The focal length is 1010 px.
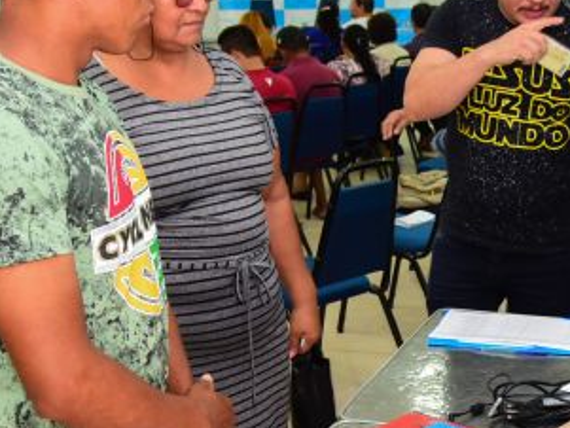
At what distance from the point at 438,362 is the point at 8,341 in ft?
3.27

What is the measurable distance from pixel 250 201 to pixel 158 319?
63 centimetres

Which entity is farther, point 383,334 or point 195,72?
point 383,334

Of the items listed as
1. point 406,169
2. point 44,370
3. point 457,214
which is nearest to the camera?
point 44,370

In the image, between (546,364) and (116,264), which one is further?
(546,364)

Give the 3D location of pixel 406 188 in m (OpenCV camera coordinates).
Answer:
(0.56, -0.12, 4.68)

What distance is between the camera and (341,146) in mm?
5918

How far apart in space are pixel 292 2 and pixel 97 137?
11.8 m

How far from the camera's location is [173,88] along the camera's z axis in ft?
6.07

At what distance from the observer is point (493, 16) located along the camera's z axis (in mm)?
2331

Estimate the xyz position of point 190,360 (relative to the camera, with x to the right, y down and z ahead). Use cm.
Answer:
(-18, 28, 194)

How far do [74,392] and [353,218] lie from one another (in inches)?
87.3

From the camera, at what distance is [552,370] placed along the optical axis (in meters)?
1.83

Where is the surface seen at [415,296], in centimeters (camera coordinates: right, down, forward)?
(61, 39, 469)

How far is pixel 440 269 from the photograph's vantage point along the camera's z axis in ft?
7.93

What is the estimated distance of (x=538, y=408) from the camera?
1626 mm

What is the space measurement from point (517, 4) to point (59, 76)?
4.31 ft

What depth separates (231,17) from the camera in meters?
13.7

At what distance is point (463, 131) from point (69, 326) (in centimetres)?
142

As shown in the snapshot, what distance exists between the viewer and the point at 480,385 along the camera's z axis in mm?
1793

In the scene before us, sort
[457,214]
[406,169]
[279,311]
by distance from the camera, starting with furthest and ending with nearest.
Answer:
[406,169] > [457,214] > [279,311]

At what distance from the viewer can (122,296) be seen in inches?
49.0

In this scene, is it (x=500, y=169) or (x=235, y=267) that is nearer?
(x=235, y=267)
